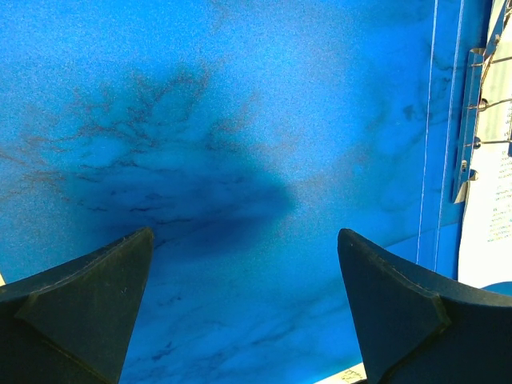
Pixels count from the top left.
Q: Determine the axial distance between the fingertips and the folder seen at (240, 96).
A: 1.9 in
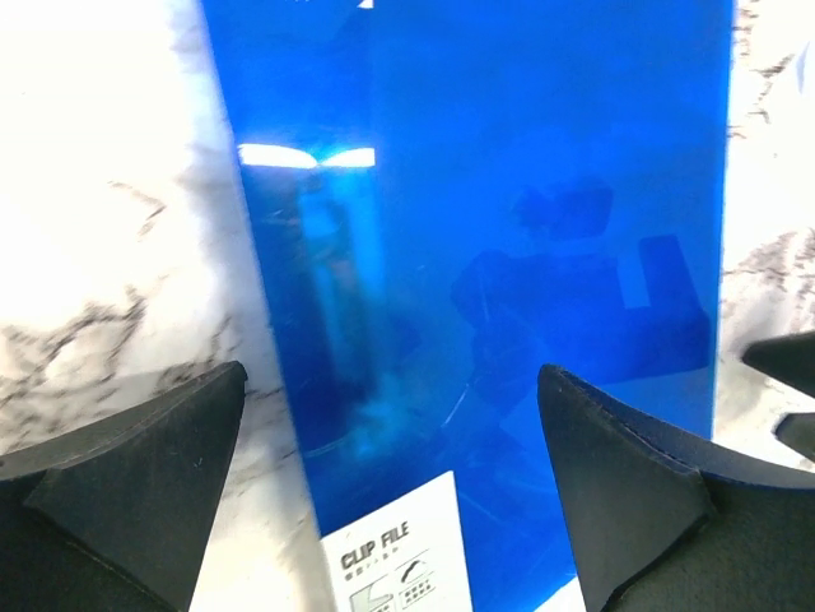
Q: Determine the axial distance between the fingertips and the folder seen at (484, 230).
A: 2.5 in
